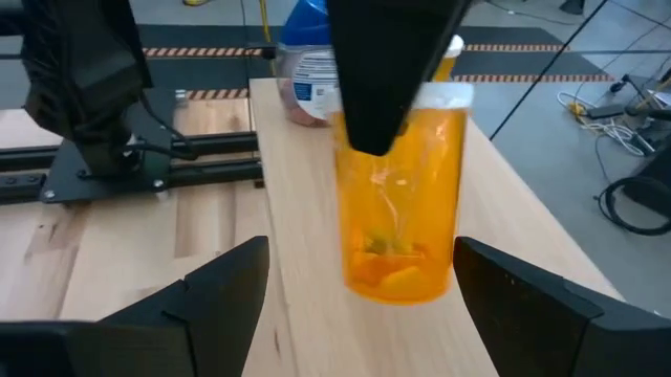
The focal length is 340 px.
**Question:** Is my end effector aligned on the orange medicine bottle at (404, 199) inside 40 mm?
**Answer:** yes

**Question:** Along the gripper's forward direction, how far do the fingertips have left to the orange medicine bottle at (404, 199)? Measure in mm.
**Answer:** 7

